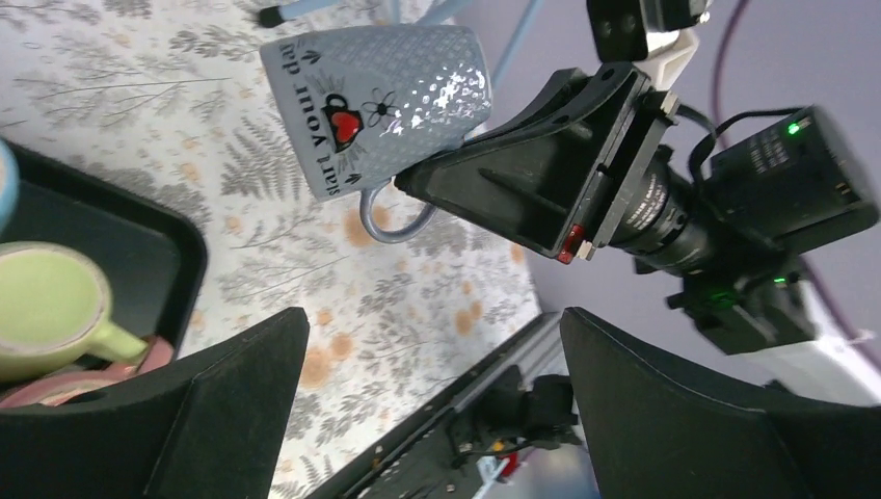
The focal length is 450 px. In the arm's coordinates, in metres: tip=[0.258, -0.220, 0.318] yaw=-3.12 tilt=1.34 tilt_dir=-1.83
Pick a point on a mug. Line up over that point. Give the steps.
Mug: pixel (56, 298)
Going straight down, the gripper lands at: (137, 364)
Offset right in the picture ≈ -0.072 m
Offset up in the picture ≈ 0.024 m
Picture right, in the arm's axes = (cos(yaw), sin(yaw)) = (cos(-3.12), sin(-3.12)) = (-1.000, -0.022)
Picture up, in the arm's axes = (-sin(yaw), cos(yaw)) = (0.022, -1.000)
Move = offset right · picture right + offset up · picture up = -0.072 · (-1.000, -0.022) + 0.024 · (0.022, -1.000) = (0.073, -0.022) m
New position = tip + move = (0.258, -0.220) + (0.073, -0.022) = (0.331, -0.242) m
Distance to move = √(0.073² + (-0.022)²) = 0.076 m
Lined up before the move (within 0.02 m)? 0.076 ≥ 0.02, so no
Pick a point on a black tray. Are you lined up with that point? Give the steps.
Black tray: pixel (78, 213)
Going straight down, the gripper lands at: (137, 364)
Offset right in the picture ≈ -0.061 m
Offset up in the picture ≈ 0.106 m
Picture right, in the arm's axes = (cos(yaw), sin(yaw)) = (cos(-3.12), sin(-3.12)) = (-1.000, -0.022)
Picture up, in the arm's axes = (-sin(yaw), cos(yaw)) = (0.022, -1.000)
Move = offset right · picture right + offset up · picture up = -0.061 · (-1.000, -0.022) + 0.106 · (0.022, -1.000) = (0.063, -0.105) m
New position = tip + move = (0.258, -0.220) + (0.063, -0.105) = (0.321, -0.325) m
Distance to move = √(0.063² + (-0.105)²) = 0.122 m
Lined up (within 0.02 m)? 0.122 ≥ 0.02, so no
